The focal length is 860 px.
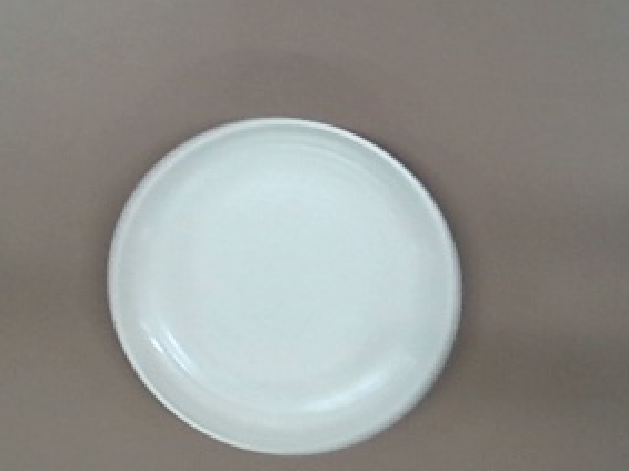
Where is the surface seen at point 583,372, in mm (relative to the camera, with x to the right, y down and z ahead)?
(157, 80, 515)

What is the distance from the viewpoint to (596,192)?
0.490m

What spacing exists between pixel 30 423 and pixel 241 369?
145mm

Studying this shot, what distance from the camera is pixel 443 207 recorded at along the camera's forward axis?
498mm

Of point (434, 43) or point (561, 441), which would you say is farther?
point (561, 441)

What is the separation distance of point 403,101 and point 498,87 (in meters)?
0.053

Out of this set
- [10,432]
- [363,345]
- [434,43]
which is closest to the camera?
[434,43]

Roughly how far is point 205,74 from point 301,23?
62mm

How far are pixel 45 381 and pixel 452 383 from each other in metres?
0.253

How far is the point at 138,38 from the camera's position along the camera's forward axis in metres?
0.485

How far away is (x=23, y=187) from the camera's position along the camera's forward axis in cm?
51.0

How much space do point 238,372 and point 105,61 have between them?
0.202 m

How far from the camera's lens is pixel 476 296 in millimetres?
509

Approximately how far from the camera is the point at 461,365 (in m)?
0.519

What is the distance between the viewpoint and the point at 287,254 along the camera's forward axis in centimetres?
50.5

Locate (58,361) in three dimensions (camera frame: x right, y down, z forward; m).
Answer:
(-0.161, 0.079, 0.535)

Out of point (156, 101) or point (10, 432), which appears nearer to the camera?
point (156, 101)

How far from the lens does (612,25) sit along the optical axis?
1.539ft

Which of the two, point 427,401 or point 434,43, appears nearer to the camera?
point 434,43

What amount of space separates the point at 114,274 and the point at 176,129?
9.1 centimetres

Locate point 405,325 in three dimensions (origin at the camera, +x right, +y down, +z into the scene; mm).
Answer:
(52, 52, 505)

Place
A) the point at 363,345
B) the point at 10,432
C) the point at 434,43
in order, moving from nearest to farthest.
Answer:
the point at 434,43
the point at 363,345
the point at 10,432

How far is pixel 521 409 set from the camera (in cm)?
52.2
